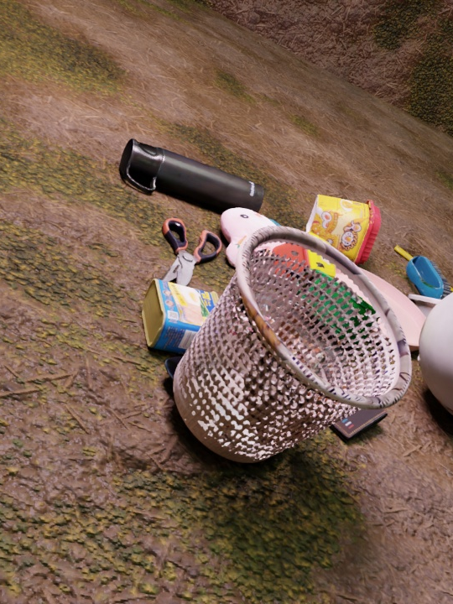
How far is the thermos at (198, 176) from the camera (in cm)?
131.9
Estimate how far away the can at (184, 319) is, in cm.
95.4
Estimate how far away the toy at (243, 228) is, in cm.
126.9
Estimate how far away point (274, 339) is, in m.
0.97
